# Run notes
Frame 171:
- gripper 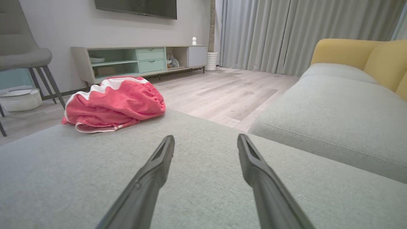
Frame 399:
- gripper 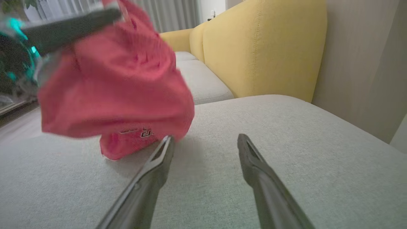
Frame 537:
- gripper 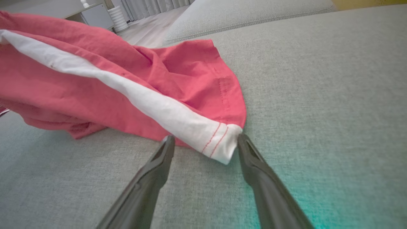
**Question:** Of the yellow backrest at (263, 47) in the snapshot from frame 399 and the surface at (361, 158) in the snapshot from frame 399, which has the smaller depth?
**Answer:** the surface at (361, 158) in the snapshot from frame 399

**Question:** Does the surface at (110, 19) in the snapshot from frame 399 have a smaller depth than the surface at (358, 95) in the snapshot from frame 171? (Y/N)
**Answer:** Y

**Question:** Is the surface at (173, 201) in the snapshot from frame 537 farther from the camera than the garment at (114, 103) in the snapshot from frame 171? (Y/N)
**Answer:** N

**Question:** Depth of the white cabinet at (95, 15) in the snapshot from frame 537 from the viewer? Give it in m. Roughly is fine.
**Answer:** approx. 2.2 metres

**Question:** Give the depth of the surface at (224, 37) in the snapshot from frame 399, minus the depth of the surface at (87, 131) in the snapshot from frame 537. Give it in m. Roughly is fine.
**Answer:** 0.6 metres

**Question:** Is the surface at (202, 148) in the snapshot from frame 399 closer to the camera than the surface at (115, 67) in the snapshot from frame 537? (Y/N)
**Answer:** N

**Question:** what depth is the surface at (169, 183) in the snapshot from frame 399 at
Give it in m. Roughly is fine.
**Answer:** approx. 0.2 metres

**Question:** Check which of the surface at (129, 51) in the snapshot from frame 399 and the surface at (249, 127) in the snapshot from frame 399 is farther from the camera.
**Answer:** the surface at (249, 127) in the snapshot from frame 399

